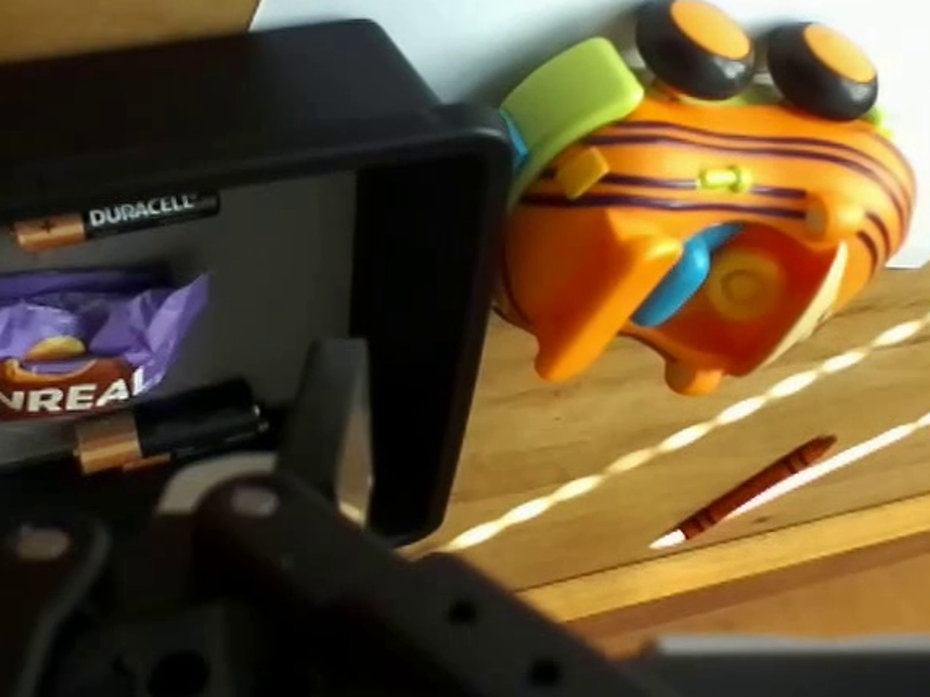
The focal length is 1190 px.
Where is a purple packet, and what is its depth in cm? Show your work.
Position in the image: (34, 345)
Opposite edges: (39, 273), (49, 417)
Size in pixels = √((49 - 39)² + (417 - 273)²) = 144 px
Real size ≈ 3.3 cm
Distance from the camera = focal length × real size / size in pixels = 1190 × 3.3 / 144 = 27.3 cm
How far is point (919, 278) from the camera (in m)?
0.444
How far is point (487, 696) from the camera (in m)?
0.082
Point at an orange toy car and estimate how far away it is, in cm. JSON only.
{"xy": [710, 202], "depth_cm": 26.3}
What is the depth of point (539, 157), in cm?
26.5
